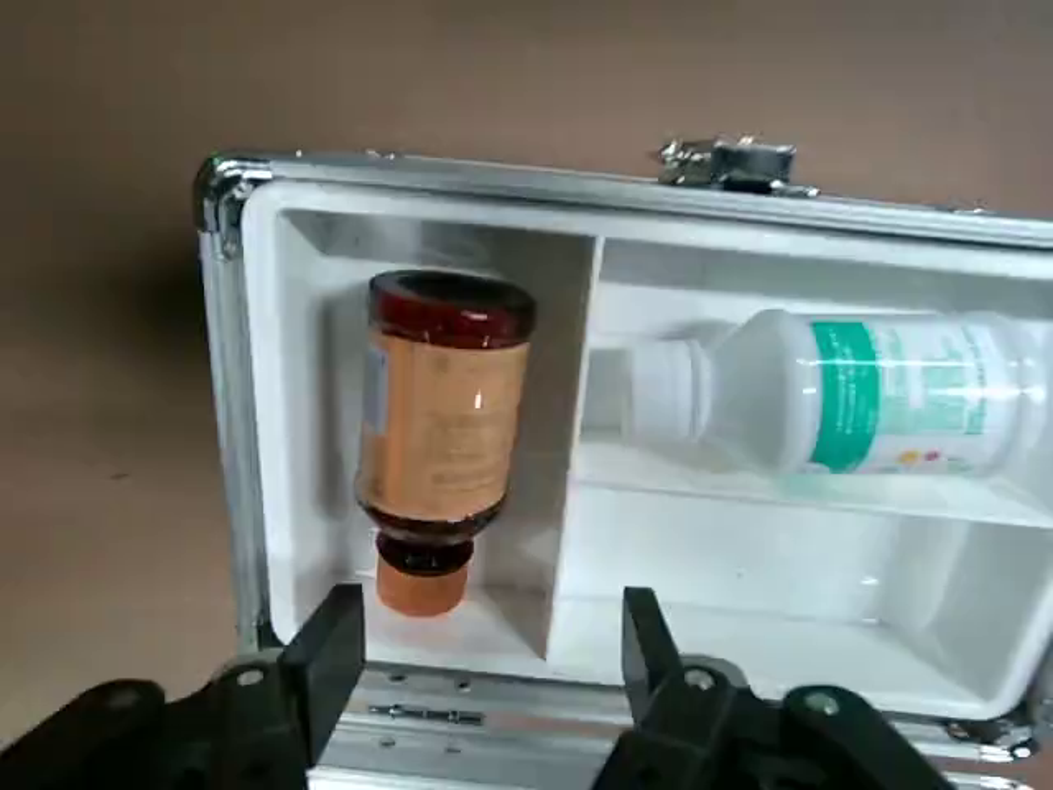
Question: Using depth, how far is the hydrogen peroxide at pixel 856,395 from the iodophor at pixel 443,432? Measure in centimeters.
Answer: 10.1 centimeters

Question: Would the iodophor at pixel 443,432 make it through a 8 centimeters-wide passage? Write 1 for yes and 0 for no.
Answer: 1

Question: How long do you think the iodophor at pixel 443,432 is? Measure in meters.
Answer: 0.102 meters

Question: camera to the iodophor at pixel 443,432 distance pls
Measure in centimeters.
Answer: 16.1 centimeters

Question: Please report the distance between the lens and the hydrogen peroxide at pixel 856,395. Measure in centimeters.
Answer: 15.3 centimeters

